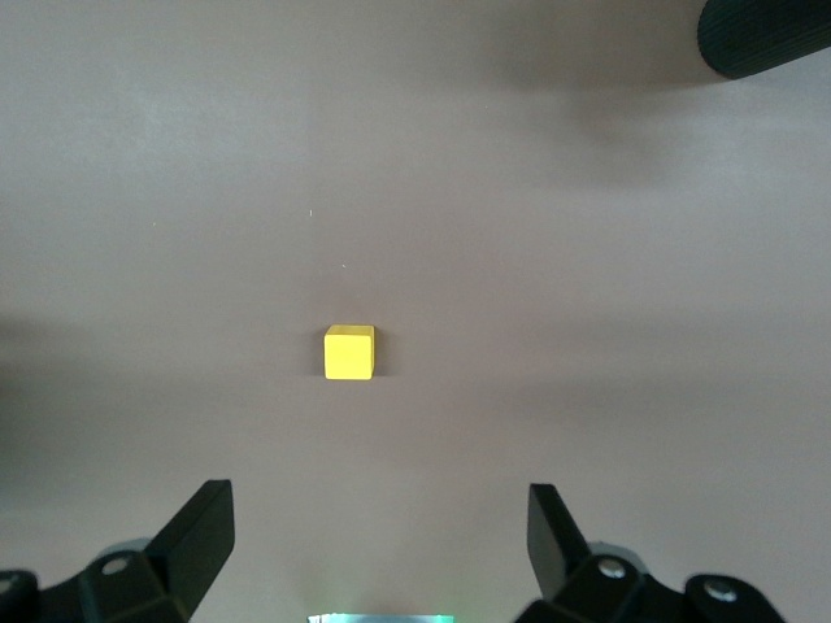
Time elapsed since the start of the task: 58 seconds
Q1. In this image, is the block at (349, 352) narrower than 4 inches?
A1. Yep

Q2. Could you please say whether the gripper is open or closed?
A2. The gripper is open, with its two fingers spread apart.

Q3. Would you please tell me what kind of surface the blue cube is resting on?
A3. The cube is actually yellow, and it is resting on a plain greyish surface.

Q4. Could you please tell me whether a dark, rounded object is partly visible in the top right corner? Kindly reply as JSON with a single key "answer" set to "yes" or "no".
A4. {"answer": "yes"}

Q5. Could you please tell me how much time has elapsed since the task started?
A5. 58 seconds

